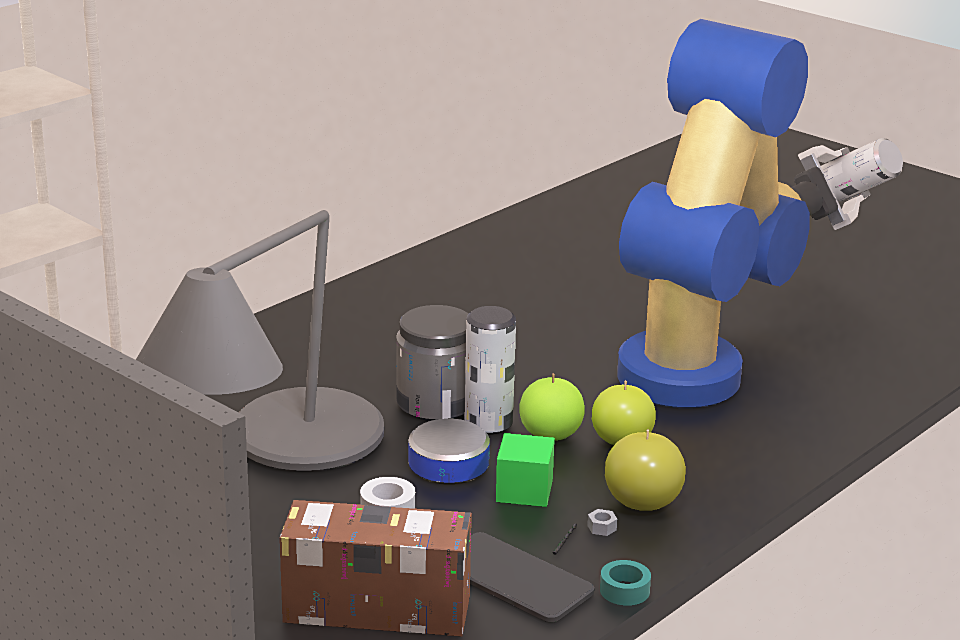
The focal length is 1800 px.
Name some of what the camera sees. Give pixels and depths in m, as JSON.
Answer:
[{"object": "jar", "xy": [431, 362], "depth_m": 1.952}, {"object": "cube", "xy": [525, 470], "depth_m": 1.821}]

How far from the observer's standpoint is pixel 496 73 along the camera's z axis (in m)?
5.992

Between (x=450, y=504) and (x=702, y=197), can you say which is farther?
(x=702, y=197)

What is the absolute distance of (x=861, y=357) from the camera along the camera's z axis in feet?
7.048

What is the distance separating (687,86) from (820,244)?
1.797ft

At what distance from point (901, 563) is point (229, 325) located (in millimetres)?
2144

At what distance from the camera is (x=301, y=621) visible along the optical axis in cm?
164.8

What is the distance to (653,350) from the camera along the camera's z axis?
2045 millimetres

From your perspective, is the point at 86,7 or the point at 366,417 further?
the point at 86,7

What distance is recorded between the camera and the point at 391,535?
1.615 m

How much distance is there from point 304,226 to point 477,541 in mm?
366

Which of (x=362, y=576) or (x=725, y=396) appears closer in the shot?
(x=362, y=576)

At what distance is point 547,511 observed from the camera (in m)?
1.830

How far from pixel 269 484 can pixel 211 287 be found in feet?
1.059

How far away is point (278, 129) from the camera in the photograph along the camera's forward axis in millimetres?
5478

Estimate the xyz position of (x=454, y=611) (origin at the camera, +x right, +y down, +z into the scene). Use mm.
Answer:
(-23, 263, 1626)

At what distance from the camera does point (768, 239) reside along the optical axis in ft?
6.937

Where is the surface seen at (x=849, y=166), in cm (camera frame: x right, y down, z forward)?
(47.2, -19.6, 230.6)
